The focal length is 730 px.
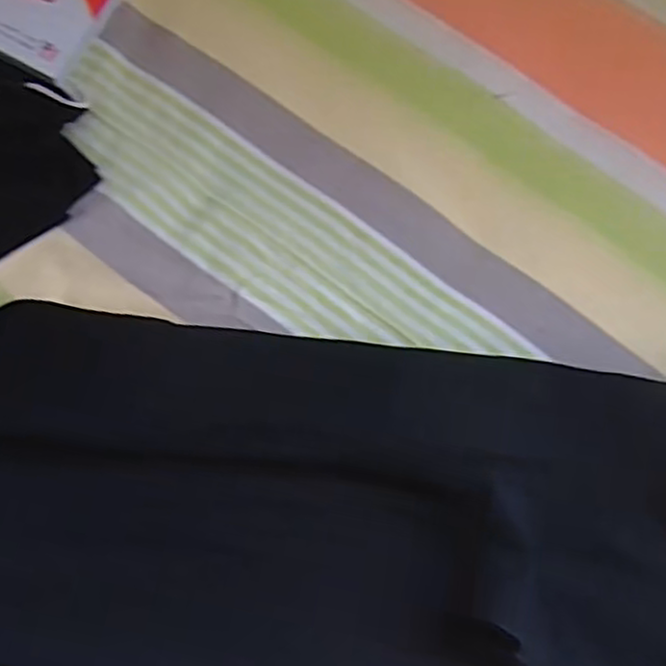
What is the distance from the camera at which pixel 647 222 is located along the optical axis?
581 millimetres

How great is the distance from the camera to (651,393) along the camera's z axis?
51.3cm

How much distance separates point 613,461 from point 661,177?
237mm

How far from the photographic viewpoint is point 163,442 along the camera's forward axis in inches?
20.32

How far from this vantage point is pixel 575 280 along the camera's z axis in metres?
0.56

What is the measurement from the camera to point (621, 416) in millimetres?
516

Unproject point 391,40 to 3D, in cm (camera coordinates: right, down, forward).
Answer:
(4.2, -22.3, 57.2)

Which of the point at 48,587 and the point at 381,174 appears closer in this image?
the point at 48,587

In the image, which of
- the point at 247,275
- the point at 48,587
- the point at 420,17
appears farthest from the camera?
the point at 420,17

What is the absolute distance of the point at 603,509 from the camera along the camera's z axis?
0.50m

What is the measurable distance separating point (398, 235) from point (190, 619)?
1.043 ft

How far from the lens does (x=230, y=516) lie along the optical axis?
532mm

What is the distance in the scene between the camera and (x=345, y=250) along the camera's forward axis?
1.791 ft

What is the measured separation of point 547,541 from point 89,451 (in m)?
0.31

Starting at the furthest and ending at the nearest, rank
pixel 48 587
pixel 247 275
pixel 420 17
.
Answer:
pixel 420 17 → pixel 247 275 → pixel 48 587

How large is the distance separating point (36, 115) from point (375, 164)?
0.853ft

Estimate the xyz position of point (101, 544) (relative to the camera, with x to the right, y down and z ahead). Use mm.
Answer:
(-161, 147, 485)

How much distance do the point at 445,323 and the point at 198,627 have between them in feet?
0.92

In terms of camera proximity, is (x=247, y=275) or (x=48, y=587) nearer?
(x=48, y=587)

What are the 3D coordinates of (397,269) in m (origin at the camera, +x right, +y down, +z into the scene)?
(0.045, -0.046, 0.548)

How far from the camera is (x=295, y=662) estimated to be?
0.52m

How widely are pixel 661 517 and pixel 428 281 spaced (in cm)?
21.4

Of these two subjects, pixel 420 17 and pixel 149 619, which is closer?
pixel 149 619
